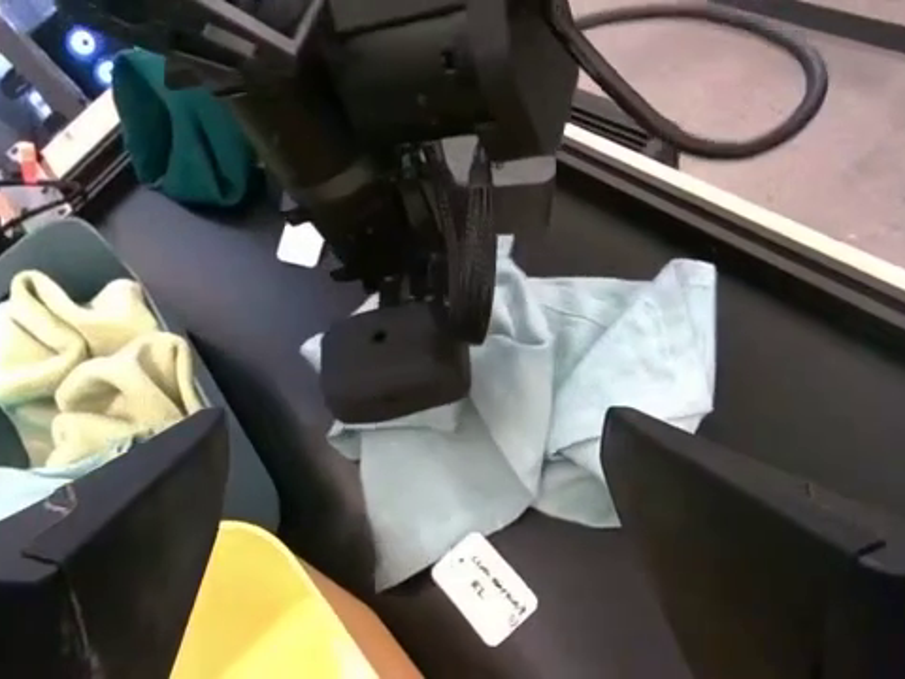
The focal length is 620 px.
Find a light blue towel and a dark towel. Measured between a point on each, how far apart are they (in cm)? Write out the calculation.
Light blue towel: pixel (574, 368), depth ~ 34.7 cm
Dark towel: pixel (197, 123), depth ~ 50.0 cm
Offset across the image ~ 32.2 cm
Depth offset = 50.0 - 34.7 = 15.3 cm
Distance = sqrt(offset across the image**2 + depth offset**2) = sqrt(32.2**2 + 15.3**2) = 35.7 cm
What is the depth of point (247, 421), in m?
0.432
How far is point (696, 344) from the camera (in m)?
0.314
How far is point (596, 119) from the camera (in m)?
0.424
